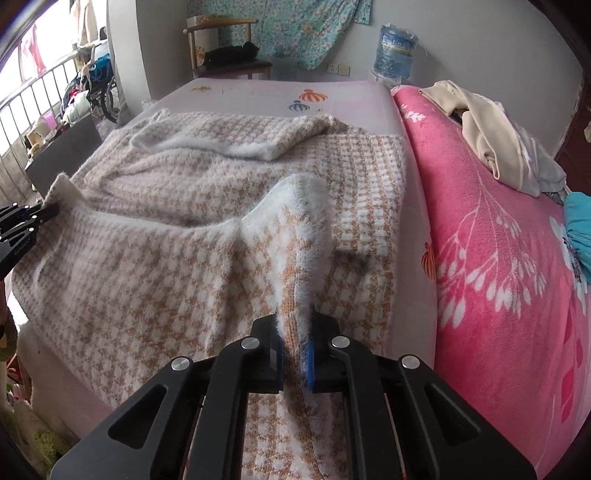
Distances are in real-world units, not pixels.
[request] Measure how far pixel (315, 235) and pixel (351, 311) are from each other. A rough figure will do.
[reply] The straight-line distance between pixel (315, 235) and pixel (351, 311) is 7cm.
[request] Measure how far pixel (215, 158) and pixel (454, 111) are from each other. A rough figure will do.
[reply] The straight-line distance between pixel (215, 158) and pixel (454, 111) is 49cm.
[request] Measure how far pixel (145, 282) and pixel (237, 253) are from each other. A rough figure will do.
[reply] The straight-line distance between pixel (145, 282) and pixel (237, 253) is 7cm.
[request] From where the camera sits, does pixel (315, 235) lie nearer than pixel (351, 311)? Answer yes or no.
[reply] yes
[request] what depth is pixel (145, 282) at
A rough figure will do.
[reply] The estimated depth of pixel (145, 282) from the camera is 14cm.
